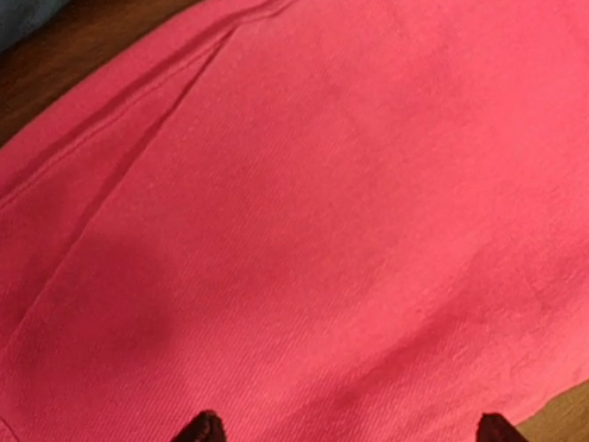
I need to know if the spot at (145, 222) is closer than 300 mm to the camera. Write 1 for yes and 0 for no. 1
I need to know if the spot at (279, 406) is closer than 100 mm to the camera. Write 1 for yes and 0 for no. 0
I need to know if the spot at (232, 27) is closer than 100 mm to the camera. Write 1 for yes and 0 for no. 0
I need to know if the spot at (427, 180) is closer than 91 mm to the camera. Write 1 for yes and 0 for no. 0
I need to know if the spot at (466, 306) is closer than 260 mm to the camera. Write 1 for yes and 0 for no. 1
